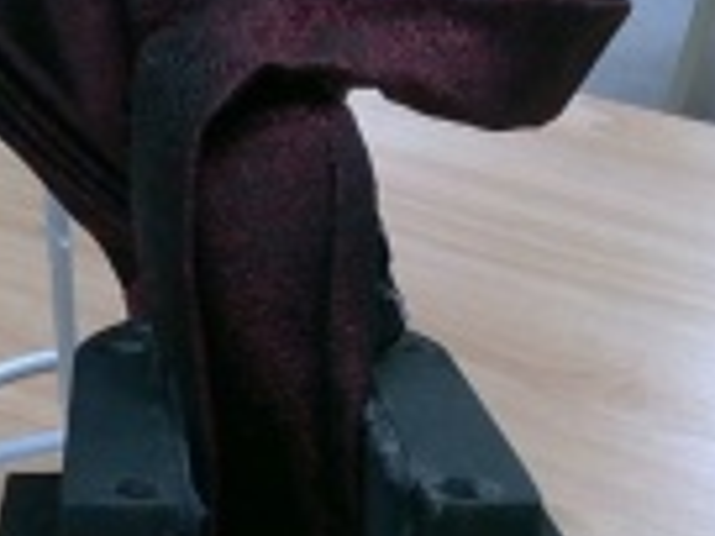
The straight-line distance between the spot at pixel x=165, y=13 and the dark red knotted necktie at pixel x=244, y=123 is 1.5 centimetres.
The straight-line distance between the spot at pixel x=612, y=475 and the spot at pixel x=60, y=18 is 26.7 centimetres.
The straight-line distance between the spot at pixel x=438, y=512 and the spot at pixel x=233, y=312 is 2.5 centimetres.
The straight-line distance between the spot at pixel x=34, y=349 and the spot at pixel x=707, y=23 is 132.5 centimetres.
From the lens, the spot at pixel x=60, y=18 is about 10.8 centimetres away.
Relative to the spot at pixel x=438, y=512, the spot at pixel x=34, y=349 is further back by 28.3 centimetres.
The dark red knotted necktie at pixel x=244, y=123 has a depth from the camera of 9.6 centimetres.
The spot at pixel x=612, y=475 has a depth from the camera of 34.1 centimetres.
